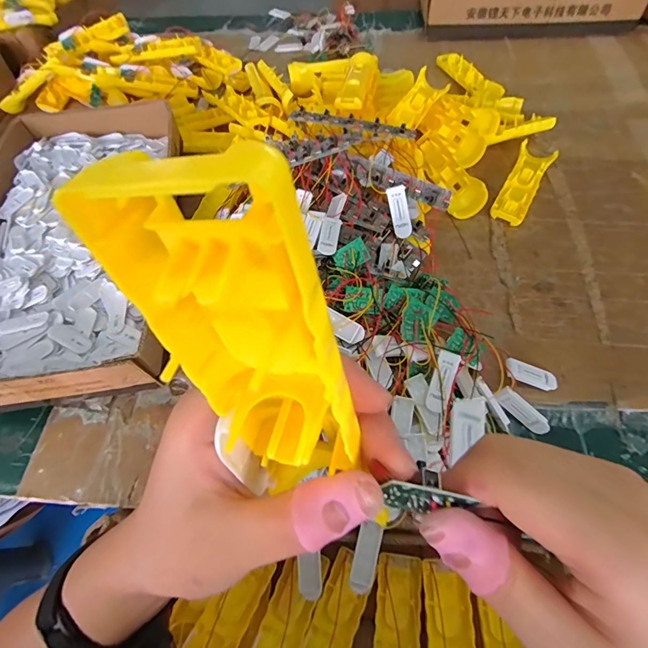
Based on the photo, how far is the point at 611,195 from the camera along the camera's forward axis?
552mm

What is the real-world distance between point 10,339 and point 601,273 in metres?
0.672

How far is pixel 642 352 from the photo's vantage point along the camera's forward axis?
0.422 m

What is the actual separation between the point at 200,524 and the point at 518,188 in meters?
0.560

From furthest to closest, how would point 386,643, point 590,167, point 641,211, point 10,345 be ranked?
point 590,167 > point 641,211 > point 10,345 > point 386,643

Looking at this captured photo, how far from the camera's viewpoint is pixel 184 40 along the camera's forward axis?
727 millimetres

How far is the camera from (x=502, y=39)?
0.826m

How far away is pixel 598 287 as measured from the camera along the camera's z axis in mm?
466

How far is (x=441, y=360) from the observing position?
0.371 m

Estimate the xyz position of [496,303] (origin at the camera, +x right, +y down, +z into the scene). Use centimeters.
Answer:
(20.3, -2.4, 46.1)

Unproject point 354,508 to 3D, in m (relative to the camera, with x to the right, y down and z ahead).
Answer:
(0.009, 0.056, 0.118)

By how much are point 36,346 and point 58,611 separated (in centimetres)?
29.5

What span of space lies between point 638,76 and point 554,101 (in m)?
0.190

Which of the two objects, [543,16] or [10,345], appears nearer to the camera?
[10,345]

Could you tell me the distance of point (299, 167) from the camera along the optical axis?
477 millimetres

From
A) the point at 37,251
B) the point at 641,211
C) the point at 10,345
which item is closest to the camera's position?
the point at 10,345

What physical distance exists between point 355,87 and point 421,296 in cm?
40.7

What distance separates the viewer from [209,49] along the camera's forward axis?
29.12 inches

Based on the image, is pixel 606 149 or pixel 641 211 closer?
pixel 641 211

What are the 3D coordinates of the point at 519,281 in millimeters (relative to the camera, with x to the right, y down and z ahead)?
(237, -52, 476)

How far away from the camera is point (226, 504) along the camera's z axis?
5.02 inches

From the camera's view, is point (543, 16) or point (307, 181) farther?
point (543, 16)

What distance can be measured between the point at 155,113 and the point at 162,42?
0.284 metres
